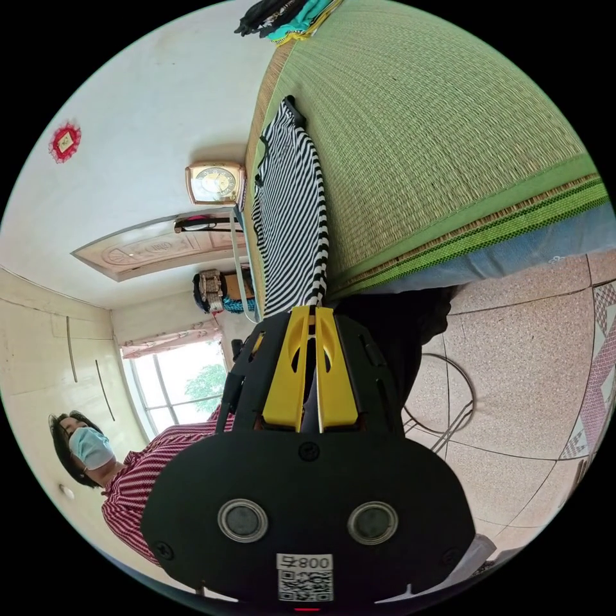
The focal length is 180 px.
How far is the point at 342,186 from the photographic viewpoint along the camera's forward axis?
228 millimetres

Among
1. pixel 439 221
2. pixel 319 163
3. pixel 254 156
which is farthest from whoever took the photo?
pixel 254 156

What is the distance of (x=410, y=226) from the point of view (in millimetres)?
149

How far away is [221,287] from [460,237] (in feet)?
9.220

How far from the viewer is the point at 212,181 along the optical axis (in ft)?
2.934

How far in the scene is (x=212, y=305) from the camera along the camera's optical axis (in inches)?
95.93

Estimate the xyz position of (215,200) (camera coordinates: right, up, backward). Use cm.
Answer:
(-70.9, 84.5, -108.3)

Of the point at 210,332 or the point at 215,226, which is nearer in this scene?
the point at 215,226

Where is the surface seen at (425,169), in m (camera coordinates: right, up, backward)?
(0.110, 0.135, -0.114)

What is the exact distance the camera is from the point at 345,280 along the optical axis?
26.3 cm

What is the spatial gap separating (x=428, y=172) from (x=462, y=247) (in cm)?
7.8

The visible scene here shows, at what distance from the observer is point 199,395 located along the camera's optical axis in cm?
301.7

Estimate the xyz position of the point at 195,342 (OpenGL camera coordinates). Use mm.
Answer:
(-2060, -538, -2826)

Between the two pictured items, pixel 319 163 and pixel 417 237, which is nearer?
pixel 417 237

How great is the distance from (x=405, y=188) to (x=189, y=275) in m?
2.974

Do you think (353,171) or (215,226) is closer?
(353,171)

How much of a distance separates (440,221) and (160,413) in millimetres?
4705

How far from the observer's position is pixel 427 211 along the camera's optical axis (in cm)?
12.8

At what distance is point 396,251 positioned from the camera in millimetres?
173

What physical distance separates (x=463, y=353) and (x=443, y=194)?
2.457 feet

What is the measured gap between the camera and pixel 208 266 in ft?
7.576

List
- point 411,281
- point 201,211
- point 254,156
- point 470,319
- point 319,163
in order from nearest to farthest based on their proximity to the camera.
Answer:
point 411,281 < point 319,163 < point 470,319 < point 254,156 < point 201,211

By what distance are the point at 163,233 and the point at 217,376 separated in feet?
9.233
